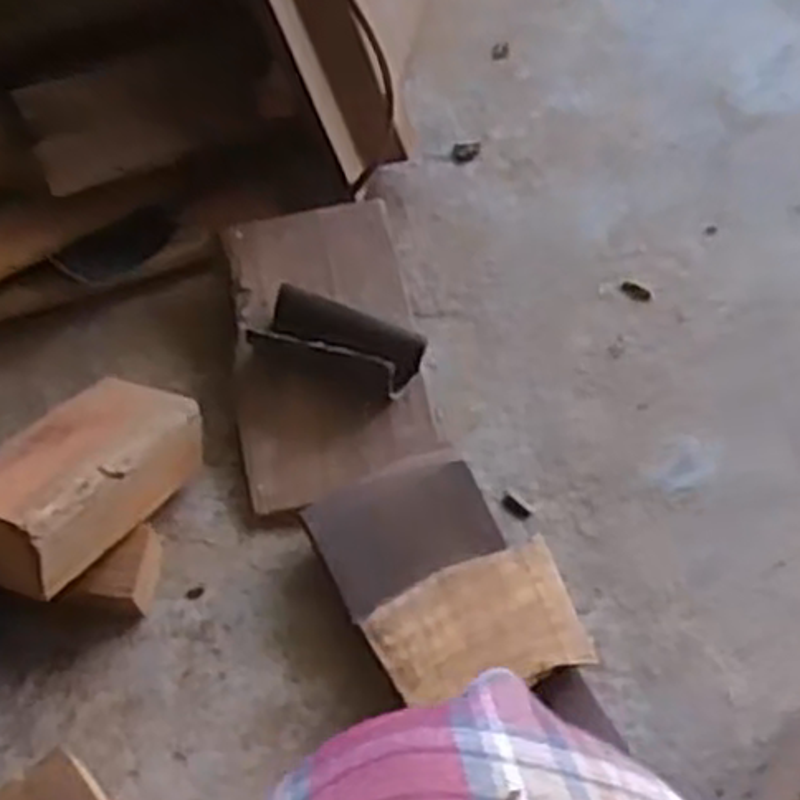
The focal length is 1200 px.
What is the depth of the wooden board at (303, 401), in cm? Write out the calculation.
Endpoints: (275, 217), (350, 485)
True size ~ 17.4 cm
Size in pixels = sqrt((350 - 275)**2 + (485 - 217)**2) = 278 px
Distance from the camera = focal length * true size / size in pixels = 1200 * 17.4 / 278 = 75.1 cm
